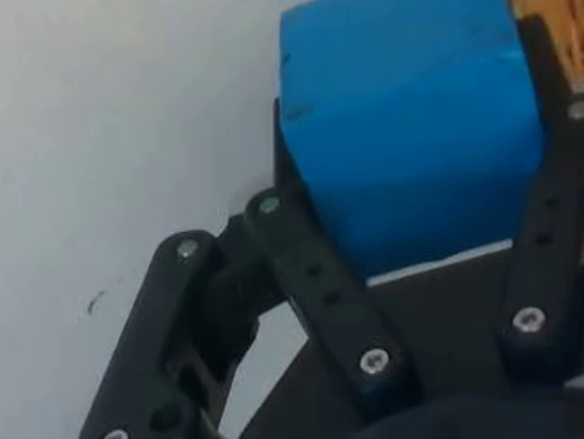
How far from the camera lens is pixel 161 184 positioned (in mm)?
414

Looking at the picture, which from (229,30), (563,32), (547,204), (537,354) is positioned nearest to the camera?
(537,354)

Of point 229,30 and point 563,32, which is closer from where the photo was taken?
point 563,32

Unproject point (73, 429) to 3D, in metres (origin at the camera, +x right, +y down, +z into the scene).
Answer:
(-0.103, 0.099, 0.503)

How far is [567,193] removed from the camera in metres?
0.154

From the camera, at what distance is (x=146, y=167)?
0.410m

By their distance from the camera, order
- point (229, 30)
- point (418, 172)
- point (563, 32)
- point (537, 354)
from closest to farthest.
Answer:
point (537, 354), point (418, 172), point (563, 32), point (229, 30)

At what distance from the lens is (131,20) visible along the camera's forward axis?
1.223 ft

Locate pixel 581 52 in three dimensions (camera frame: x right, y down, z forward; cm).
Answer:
(9.5, -5.5, 35.6)

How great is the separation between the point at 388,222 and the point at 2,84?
23.8 cm

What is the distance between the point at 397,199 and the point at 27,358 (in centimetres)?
32.5

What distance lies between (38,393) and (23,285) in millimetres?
66

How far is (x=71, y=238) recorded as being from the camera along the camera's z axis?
1.421 ft

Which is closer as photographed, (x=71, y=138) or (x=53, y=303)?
(x=71, y=138)

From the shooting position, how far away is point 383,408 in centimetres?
13.3

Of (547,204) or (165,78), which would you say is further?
(165,78)

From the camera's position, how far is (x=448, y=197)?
186mm

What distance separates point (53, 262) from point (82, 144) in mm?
62

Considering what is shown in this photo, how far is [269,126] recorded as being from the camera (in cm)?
39.6

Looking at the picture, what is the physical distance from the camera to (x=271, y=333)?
45.9cm

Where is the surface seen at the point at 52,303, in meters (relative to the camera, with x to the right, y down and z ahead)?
(-0.102, 0.036, 0.455)

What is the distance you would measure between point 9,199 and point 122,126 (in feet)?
0.195
